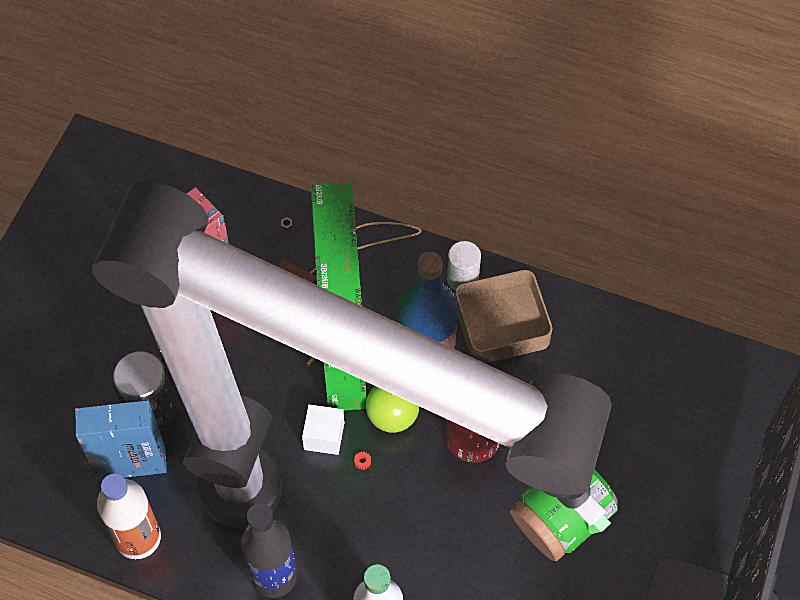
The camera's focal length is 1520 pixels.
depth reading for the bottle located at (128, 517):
6.1 feet.
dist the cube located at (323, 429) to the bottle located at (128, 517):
1.0 feet.
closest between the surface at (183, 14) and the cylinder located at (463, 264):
The cylinder located at (463, 264).
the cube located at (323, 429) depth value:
6.7 feet.
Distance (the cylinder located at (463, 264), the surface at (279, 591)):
1.7 feet.
